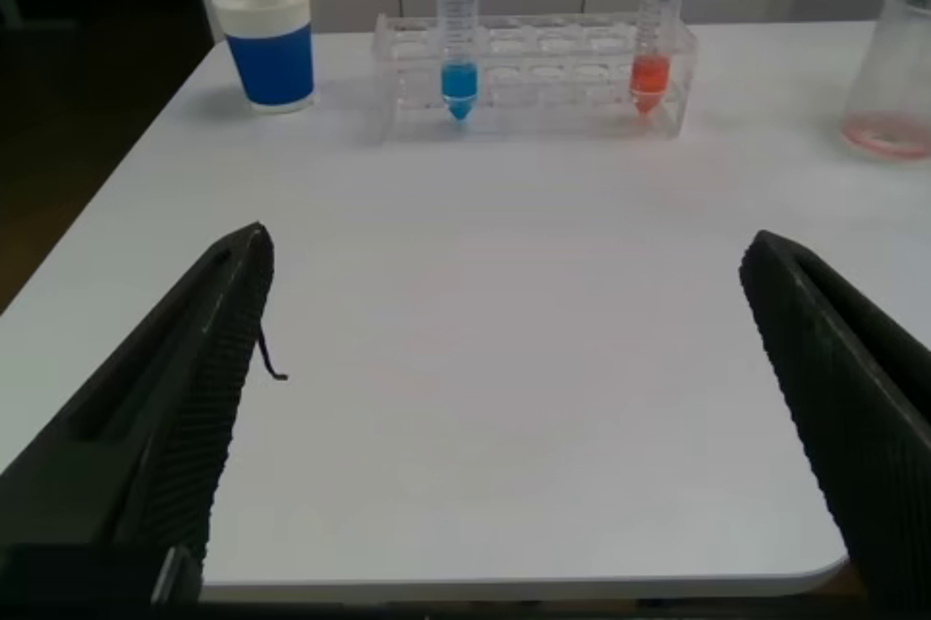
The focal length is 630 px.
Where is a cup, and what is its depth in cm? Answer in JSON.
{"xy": [255, 4], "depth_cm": 52.1}
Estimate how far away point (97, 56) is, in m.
2.594
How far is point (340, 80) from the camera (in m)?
0.587
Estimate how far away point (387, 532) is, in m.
0.256
